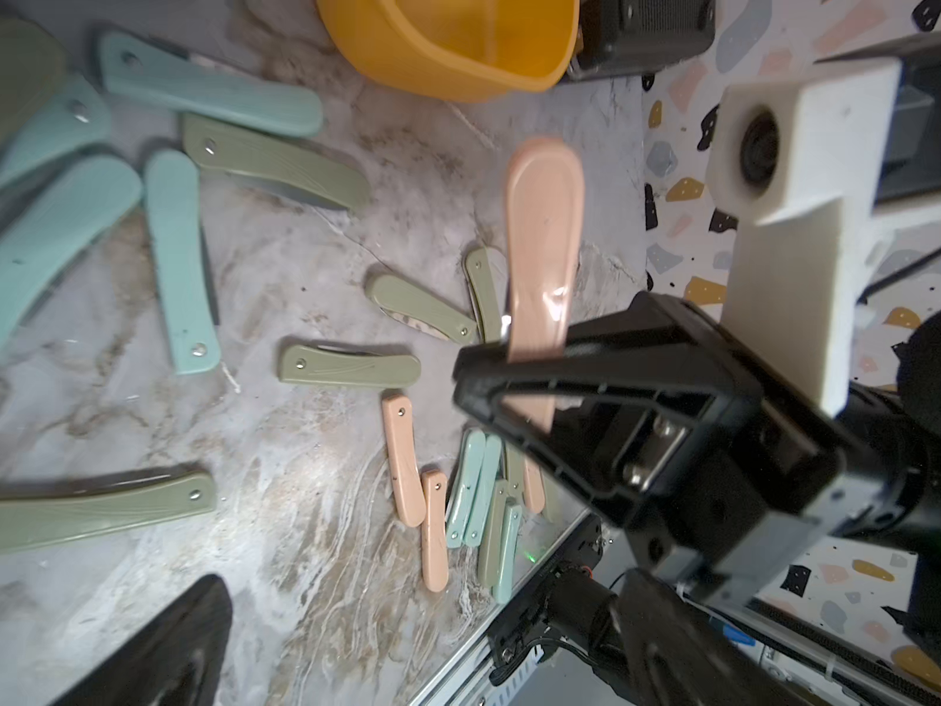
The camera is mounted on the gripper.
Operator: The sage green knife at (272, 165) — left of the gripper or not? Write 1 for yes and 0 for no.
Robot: 1
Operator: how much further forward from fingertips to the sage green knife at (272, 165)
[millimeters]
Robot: 165
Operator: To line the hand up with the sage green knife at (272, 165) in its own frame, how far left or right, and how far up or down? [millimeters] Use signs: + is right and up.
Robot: -79, 82
